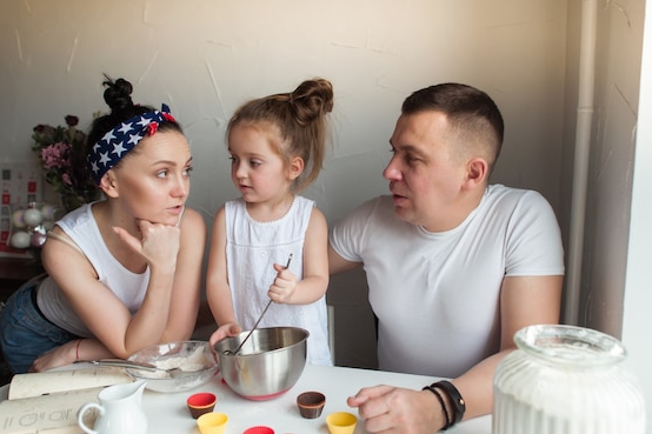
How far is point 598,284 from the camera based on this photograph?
4.04ft

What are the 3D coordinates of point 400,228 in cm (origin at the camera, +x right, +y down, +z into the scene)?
(21, 3, 147)

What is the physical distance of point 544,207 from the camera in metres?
1.34

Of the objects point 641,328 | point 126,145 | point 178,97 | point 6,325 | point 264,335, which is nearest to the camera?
point 641,328

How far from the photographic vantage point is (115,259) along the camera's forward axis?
5.06 feet

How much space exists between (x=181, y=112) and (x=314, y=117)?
0.77 m

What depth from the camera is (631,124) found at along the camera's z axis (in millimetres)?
994

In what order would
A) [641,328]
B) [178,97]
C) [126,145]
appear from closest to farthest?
[641,328] < [126,145] < [178,97]

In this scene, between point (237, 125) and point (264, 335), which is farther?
point (237, 125)

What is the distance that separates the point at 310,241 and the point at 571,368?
930 millimetres

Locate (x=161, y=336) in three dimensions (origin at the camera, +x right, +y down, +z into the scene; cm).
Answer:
(-44, 32, 144)

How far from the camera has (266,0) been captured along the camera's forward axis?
194 cm

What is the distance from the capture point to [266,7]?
1.94m

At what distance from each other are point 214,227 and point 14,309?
0.75 meters

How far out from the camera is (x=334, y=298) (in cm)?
201

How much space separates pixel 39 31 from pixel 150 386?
1854 mm

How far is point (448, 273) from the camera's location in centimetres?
138

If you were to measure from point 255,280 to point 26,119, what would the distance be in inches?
58.7

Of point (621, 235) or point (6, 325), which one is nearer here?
point (621, 235)

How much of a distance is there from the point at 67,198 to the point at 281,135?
1177 millimetres

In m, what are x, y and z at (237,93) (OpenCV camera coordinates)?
(-0.34, -0.47, 2.03)

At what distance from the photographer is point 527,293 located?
4.10ft

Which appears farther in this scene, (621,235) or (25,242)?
(25,242)
